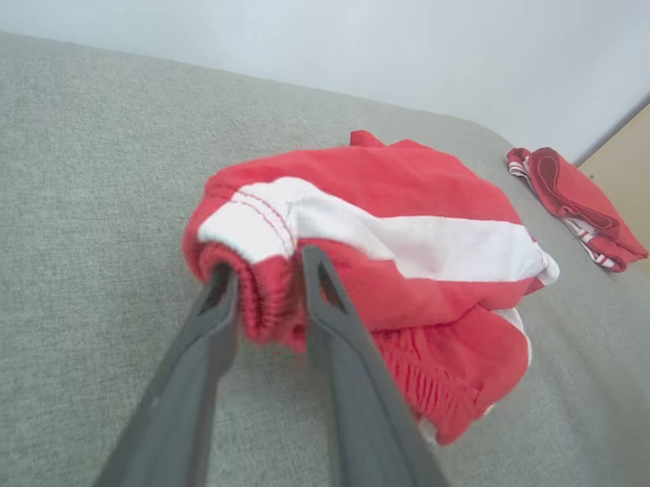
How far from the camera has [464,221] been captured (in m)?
0.236

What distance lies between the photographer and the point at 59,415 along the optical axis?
4.75 inches

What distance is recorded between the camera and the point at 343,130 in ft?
1.219

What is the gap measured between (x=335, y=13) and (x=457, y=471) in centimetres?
56.5

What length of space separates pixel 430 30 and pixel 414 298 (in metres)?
0.622

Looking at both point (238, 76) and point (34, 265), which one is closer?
point (34, 265)

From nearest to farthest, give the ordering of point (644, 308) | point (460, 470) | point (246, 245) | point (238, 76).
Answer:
1. point (246, 245)
2. point (460, 470)
3. point (238, 76)
4. point (644, 308)

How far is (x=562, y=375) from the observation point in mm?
293

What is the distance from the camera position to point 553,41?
32.21 inches

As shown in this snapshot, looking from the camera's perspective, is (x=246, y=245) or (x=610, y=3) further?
(x=610, y=3)

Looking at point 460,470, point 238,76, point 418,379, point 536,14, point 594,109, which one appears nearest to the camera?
point 418,379

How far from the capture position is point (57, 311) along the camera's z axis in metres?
0.139

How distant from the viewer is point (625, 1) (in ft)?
2.717

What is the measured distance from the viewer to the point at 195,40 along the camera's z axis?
0.476m

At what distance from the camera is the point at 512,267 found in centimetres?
26.6

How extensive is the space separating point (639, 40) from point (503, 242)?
1.047 metres

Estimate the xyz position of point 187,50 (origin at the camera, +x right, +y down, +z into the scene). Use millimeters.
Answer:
(-179, -256, 479)

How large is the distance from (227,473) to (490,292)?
18.2cm

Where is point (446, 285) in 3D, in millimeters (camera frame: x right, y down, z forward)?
(66, 23, 219)

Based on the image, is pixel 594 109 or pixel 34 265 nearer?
pixel 34 265

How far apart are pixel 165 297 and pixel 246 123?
17.8 centimetres

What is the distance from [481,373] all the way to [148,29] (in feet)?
1.637

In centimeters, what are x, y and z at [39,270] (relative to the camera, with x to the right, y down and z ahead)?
(-12.1, 1.1, 14.5)
